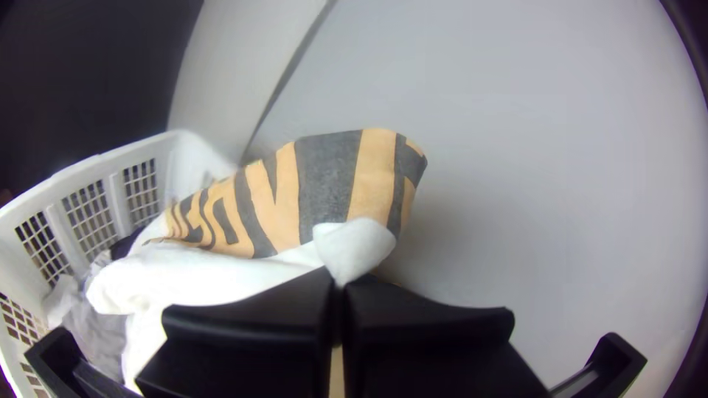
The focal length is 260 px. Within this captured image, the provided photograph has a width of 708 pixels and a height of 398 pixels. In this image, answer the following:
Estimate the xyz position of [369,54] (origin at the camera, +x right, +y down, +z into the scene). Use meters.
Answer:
(0.075, -0.333, 0.493)

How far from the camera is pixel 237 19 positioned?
613 millimetres

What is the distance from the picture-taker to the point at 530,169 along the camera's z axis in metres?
0.411

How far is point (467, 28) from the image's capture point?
0.372m

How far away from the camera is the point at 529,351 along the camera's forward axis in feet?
1.722

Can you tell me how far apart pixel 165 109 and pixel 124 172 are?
2.516 feet

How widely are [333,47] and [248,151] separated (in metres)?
0.425

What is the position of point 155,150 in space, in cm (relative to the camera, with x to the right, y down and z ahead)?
(-35.6, -10.5, 40.4)

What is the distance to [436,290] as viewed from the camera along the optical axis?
627mm

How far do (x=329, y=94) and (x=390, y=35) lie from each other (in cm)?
20.7

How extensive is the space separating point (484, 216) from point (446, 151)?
16.8 centimetres

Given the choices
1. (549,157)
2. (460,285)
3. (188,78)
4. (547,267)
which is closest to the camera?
(549,157)

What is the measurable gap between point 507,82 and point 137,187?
773mm

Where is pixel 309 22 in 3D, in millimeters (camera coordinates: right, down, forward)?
(-68, -458, 523)

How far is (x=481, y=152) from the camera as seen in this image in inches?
17.98

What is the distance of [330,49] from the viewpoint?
52.9 cm

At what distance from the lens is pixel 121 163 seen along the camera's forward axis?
0.339m

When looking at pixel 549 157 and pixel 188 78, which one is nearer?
pixel 549 157

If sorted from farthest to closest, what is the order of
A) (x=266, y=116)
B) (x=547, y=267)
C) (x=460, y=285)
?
1. (x=266, y=116)
2. (x=460, y=285)
3. (x=547, y=267)

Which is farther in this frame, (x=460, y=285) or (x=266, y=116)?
(x=266, y=116)

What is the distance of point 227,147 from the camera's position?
81.9 centimetres

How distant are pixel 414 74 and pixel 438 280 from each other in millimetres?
506
